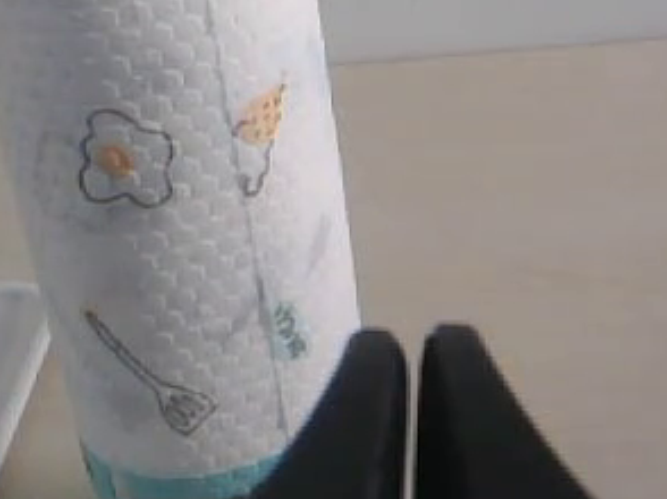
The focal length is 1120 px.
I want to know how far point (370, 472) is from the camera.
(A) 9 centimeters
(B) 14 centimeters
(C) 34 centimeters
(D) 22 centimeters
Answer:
A
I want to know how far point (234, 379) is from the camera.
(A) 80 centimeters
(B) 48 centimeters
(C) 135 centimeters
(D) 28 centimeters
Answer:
D
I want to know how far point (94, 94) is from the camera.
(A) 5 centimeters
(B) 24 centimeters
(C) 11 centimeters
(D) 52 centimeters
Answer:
B
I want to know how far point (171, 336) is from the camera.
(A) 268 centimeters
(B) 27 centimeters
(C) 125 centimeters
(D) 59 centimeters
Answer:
B
